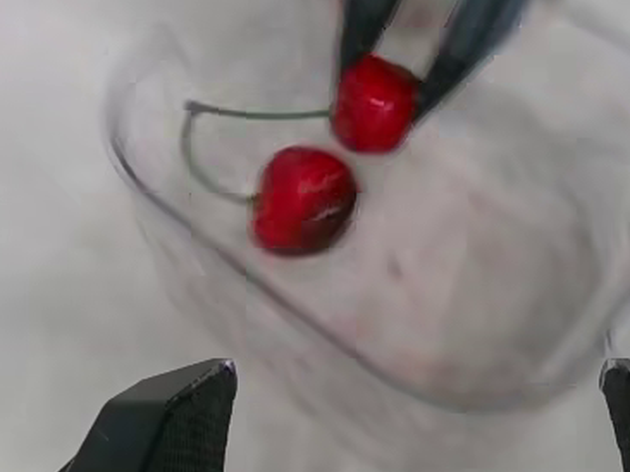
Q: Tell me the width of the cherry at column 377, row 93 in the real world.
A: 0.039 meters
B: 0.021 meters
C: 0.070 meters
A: B
